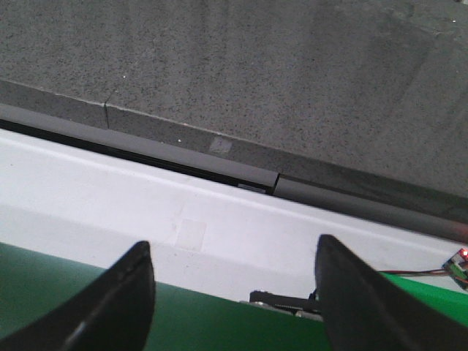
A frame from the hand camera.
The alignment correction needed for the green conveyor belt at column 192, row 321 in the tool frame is 4 cm to the left and 16 cm down.
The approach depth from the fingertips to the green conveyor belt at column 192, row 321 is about 14 cm.
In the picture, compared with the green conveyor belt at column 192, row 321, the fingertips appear higher.
